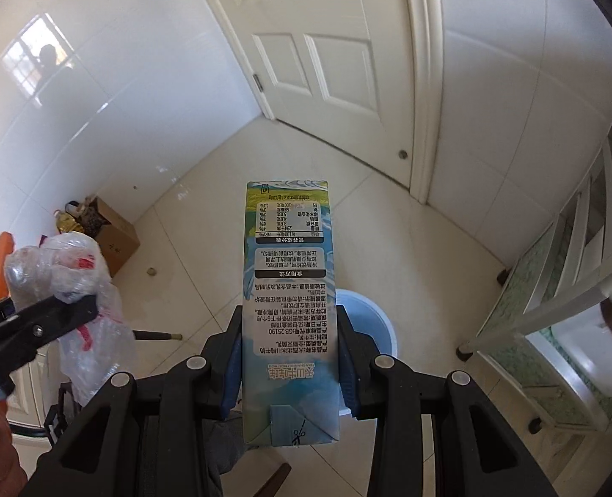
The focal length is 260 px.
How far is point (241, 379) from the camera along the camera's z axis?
0.281ft

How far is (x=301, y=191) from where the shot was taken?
121mm

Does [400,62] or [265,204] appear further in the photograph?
[400,62]

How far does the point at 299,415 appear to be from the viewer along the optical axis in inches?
3.36

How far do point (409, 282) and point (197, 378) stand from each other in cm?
75.0

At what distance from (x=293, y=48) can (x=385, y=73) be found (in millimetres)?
371

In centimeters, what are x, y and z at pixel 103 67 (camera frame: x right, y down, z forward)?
(-78.8, -73.0, 60.2)

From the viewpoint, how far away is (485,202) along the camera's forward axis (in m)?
0.587

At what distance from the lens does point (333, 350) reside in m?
0.096

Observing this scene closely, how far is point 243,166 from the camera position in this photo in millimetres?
1129

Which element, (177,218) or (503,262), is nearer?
(503,262)

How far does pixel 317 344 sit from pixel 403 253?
74.7 cm

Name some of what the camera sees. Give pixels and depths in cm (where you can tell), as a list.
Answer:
- milk carton [288, 306]: 10.1 cm
- blue bin [372, 318]

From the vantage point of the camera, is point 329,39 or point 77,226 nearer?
point 329,39

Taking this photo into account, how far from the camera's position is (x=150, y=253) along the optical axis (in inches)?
40.52

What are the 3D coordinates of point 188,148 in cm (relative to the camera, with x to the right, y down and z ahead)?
(-58.5, -50.7, 114.6)

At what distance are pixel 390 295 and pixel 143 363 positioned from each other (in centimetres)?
91.8

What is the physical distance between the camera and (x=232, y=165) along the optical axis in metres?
1.151
